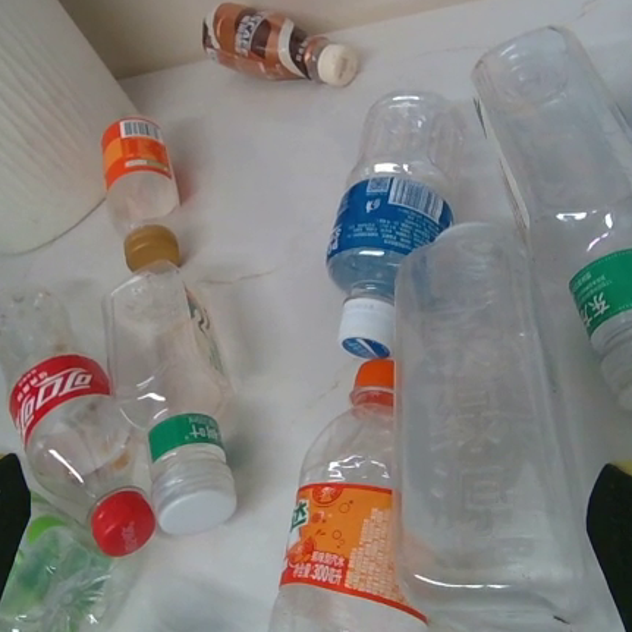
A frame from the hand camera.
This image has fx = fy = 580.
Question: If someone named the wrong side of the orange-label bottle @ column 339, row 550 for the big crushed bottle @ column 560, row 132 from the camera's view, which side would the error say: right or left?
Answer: left

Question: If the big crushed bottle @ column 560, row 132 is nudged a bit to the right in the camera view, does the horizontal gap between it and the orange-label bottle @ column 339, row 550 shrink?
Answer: no

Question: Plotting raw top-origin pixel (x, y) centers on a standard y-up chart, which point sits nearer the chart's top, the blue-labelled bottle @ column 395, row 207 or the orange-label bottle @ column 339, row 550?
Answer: the orange-label bottle

